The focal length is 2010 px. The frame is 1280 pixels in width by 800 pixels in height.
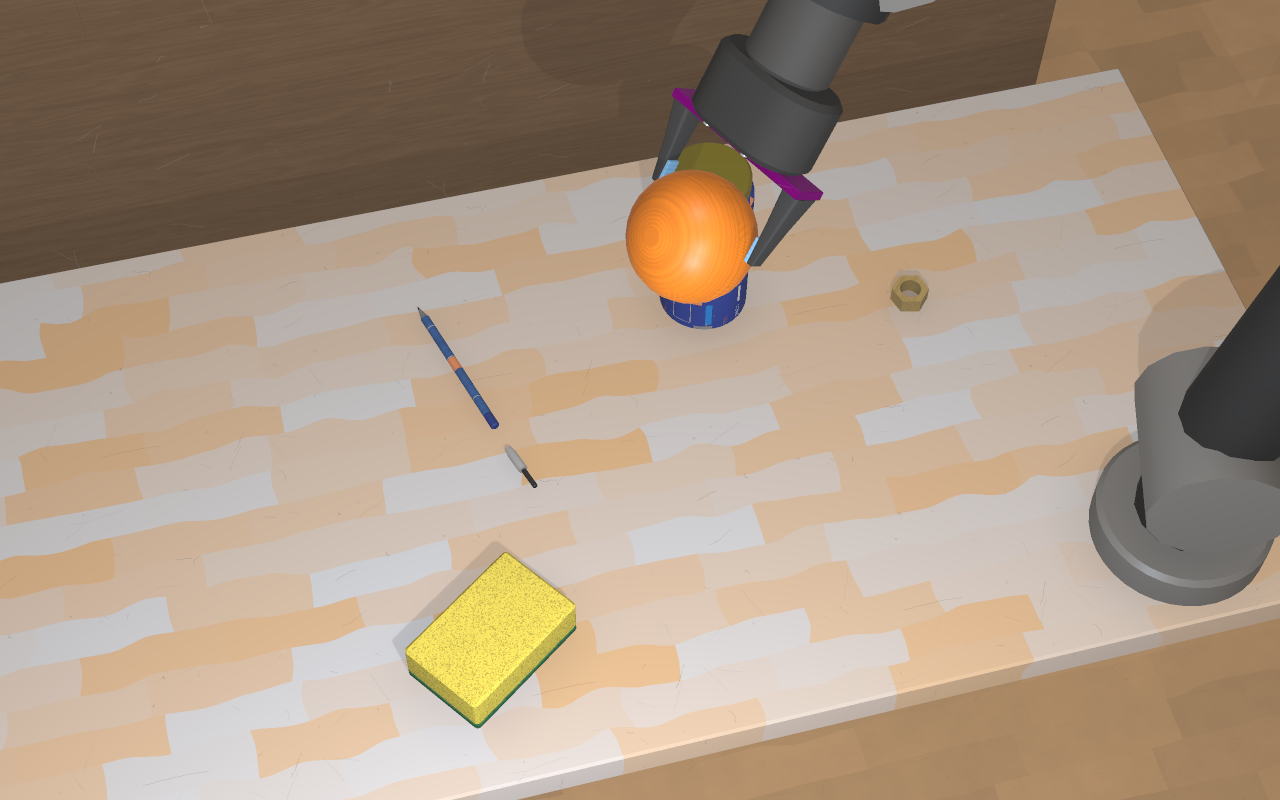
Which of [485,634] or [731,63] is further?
[485,634]

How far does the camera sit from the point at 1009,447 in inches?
60.23

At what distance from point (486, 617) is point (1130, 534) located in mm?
466

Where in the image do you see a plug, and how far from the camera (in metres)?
(520, 465), 1.509 metres

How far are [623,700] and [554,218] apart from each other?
438 mm

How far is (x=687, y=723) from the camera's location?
140.0 centimetres

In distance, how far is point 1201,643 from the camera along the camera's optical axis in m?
2.170

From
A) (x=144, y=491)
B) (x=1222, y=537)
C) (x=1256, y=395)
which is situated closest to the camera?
(x=1256, y=395)

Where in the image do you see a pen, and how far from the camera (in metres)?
(458, 370), 1.558 metres

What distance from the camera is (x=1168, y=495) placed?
4.428ft

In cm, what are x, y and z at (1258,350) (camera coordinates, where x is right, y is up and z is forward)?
(39.0, 3.1, 126.9)

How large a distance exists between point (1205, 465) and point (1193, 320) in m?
0.288

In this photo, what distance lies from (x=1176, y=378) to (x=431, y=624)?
543mm

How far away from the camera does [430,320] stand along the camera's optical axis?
158.5 cm

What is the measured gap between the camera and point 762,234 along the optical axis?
1189mm

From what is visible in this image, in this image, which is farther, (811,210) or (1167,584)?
(811,210)

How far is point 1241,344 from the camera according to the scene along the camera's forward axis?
1.286 meters

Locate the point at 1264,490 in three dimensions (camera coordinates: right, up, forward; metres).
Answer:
(0.415, -0.060, 1.337)

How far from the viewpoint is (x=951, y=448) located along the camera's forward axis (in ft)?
5.016
